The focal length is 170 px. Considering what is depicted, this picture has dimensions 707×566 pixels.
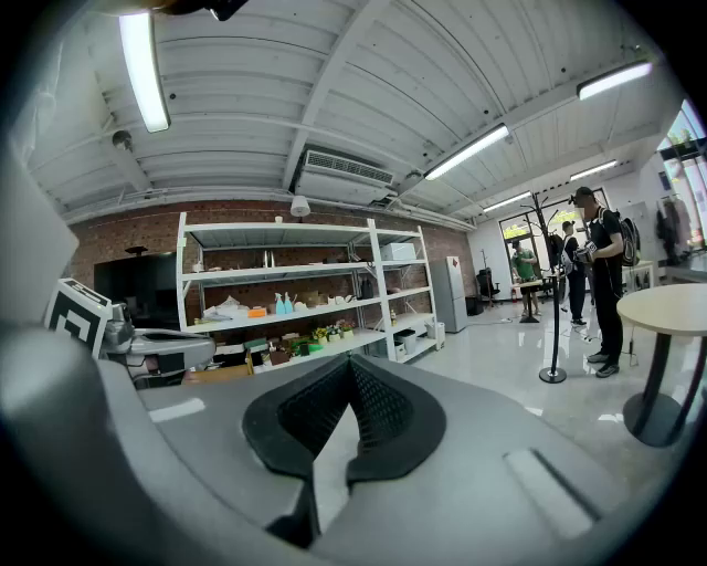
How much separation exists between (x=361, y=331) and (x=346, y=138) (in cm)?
221.1

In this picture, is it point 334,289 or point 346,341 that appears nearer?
point 346,341

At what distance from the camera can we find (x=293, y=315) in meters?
1.360

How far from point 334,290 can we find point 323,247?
2.047 feet

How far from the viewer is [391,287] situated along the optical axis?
276.6 centimetres

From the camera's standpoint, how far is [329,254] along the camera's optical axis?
7.597ft

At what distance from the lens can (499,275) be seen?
416.1cm

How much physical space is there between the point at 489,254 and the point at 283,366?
19.822 ft

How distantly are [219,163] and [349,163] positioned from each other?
1.611 metres

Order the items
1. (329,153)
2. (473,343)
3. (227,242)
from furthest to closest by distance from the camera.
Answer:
1. (473,343)
2. (329,153)
3. (227,242)

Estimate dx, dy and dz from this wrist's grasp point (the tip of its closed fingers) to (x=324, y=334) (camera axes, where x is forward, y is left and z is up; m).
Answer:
(1.629, 0.305, -0.529)

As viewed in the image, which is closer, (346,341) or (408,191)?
(346,341)

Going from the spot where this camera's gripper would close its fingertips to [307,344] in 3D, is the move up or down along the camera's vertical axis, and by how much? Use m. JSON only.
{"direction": "down", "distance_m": 0.518}

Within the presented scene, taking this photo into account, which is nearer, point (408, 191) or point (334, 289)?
point (334, 289)

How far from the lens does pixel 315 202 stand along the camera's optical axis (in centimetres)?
220.1

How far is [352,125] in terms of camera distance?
1409 millimetres

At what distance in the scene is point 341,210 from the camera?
2.552 meters

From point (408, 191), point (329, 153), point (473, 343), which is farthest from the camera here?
point (408, 191)

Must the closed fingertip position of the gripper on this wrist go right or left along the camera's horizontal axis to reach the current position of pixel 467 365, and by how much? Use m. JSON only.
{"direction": "right", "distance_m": 1.392}

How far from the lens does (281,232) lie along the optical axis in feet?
5.260

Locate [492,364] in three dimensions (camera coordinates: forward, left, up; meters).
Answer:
(1.487, -1.628, -0.978)

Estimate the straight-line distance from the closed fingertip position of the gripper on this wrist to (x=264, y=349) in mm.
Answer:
1726

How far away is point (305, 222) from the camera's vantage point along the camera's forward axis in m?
2.227

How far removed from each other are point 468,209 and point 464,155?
3.226 m

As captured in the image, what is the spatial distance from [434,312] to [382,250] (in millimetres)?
1217

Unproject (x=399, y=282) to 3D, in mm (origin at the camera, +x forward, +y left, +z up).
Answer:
(2867, -817, -30)

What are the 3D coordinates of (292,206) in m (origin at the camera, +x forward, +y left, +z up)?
(1.587, 0.633, 0.776)
